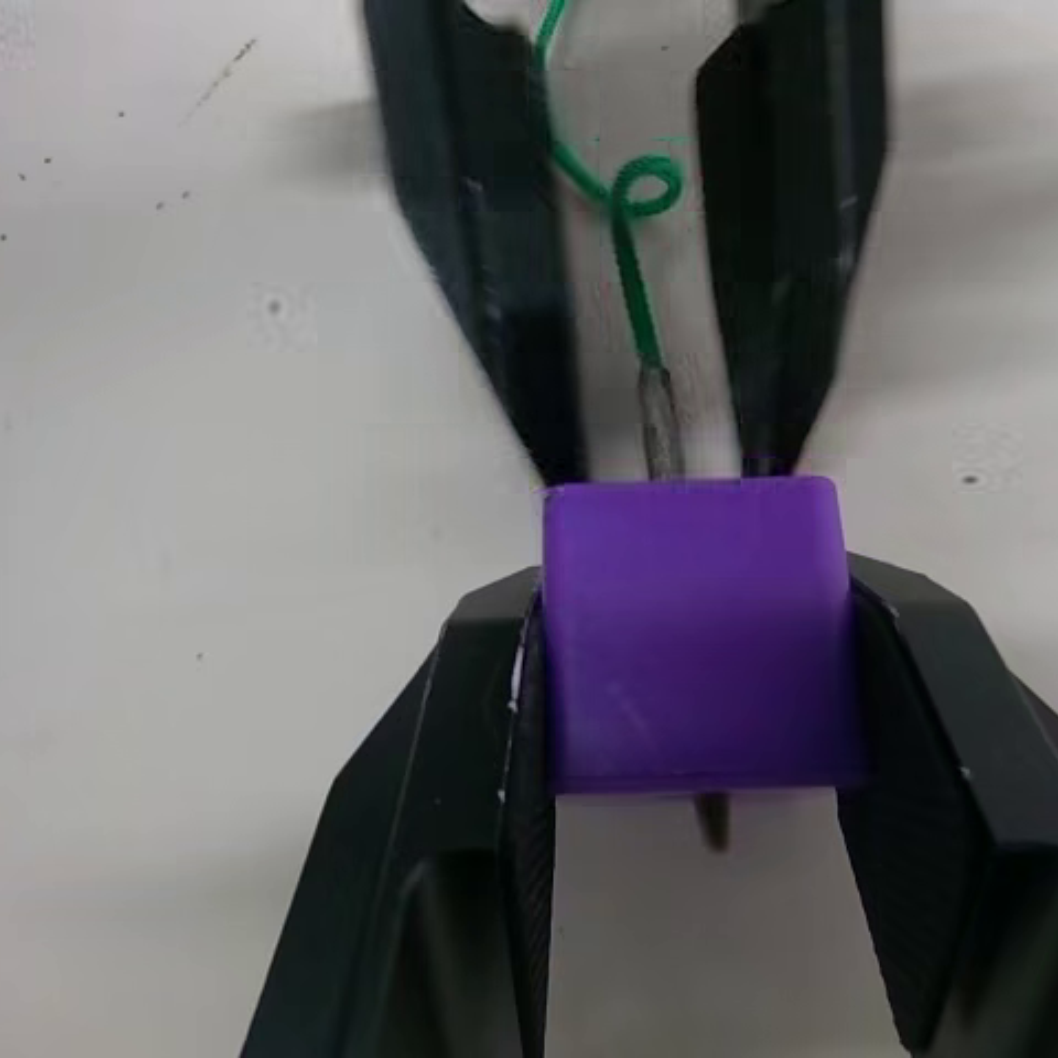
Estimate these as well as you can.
The purple block at 693,640 has a width of 3 cm.
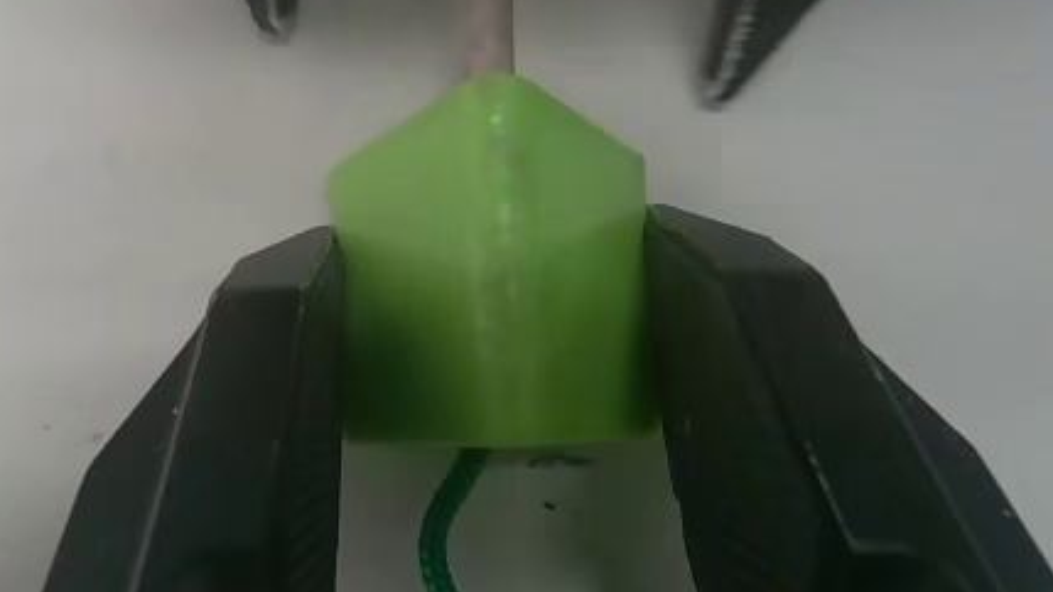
The light green block at 489,264 has a width of 3 cm.
